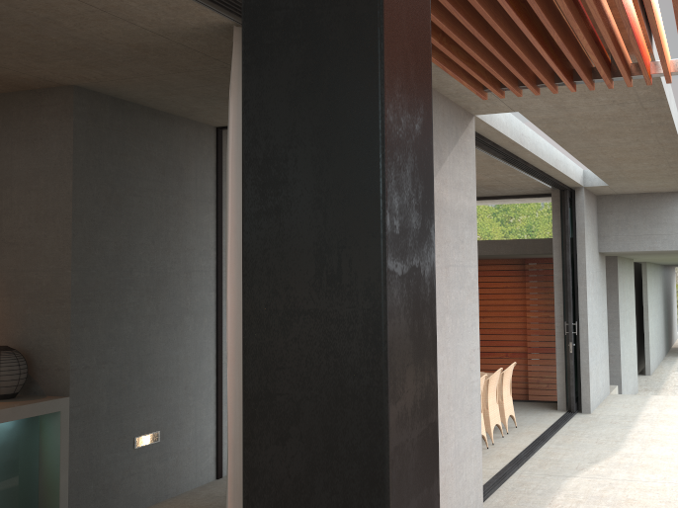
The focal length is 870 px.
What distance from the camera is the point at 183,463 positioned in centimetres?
697

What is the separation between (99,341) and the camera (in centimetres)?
609

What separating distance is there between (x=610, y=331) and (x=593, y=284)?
3.58 meters

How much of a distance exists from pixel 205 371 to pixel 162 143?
6.19 ft

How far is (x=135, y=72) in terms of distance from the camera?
555cm

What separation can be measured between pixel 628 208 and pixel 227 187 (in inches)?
416

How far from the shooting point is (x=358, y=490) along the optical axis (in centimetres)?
66

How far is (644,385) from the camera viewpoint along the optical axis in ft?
66.8

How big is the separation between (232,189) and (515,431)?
24.7ft

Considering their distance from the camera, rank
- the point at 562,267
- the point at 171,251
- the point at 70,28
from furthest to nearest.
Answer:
1. the point at 562,267
2. the point at 171,251
3. the point at 70,28

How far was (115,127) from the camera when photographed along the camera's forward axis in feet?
20.6

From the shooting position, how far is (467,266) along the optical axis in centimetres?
670

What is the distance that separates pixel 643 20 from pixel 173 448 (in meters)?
4.62

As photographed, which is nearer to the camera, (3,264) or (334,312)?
(334,312)

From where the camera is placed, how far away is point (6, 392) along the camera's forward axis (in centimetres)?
573

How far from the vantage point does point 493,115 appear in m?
7.58

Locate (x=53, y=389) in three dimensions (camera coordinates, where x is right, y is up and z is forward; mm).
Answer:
(-1856, -883, 5874)

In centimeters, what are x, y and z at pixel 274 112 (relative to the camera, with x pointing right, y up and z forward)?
(-5, 11, 69)

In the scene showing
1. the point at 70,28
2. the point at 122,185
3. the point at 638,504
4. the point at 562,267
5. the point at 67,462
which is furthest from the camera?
the point at 562,267

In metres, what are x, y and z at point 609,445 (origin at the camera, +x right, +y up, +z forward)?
(3.14, -2.22, 10.08)

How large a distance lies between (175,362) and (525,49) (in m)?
3.83

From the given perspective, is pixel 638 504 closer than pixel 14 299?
No

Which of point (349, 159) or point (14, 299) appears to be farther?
point (14, 299)
